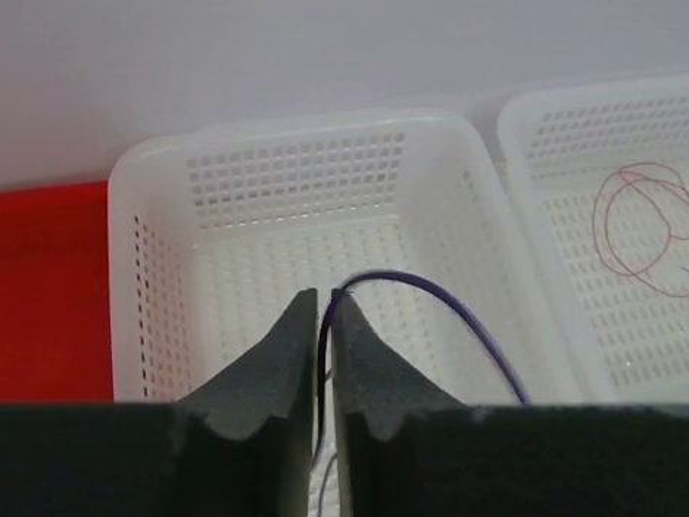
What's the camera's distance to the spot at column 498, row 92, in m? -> 0.427 m
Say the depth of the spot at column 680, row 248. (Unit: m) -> 0.506 m
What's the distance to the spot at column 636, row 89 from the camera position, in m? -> 0.442 m
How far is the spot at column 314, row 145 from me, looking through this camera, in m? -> 0.408 m
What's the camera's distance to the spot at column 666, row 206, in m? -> 0.520 m
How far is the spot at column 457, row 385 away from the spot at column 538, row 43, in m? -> 0.248 m
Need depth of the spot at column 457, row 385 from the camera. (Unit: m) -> 0.436 m
